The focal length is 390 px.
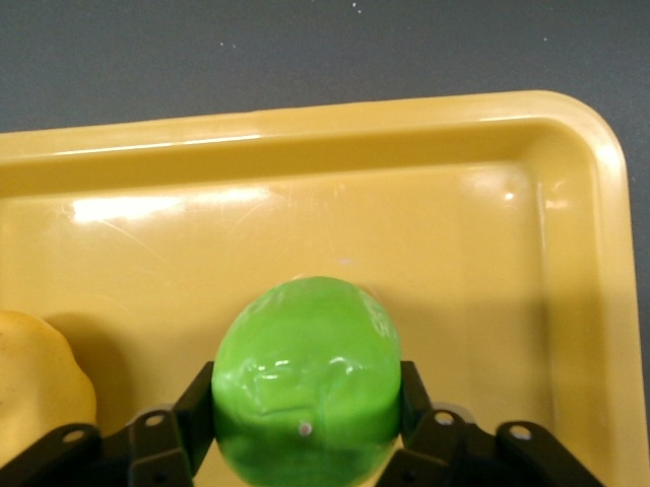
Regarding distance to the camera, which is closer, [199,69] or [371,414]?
[371,414]

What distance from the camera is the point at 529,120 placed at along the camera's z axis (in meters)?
0.17

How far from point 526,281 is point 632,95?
107mm

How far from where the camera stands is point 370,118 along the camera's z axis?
0.17 m

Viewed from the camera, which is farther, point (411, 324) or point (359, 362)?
point (411, 324)

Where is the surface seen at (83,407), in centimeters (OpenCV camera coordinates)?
(-10.0, 6.6, 15.9)

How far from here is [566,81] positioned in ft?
0.64

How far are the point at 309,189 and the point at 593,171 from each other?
0.410 feet

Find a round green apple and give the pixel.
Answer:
[305,377]

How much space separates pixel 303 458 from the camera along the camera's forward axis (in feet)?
0.39

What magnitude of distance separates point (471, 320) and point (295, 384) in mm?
107

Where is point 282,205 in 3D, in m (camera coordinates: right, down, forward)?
(-0.022, -0.019, 0.193)

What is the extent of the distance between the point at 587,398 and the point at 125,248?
225 mm

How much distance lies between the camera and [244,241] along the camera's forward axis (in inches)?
7.61

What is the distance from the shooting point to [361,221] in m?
0.19

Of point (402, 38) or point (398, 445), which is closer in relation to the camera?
point (398, 445)

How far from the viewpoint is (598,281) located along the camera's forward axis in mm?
164

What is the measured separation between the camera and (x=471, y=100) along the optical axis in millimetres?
169
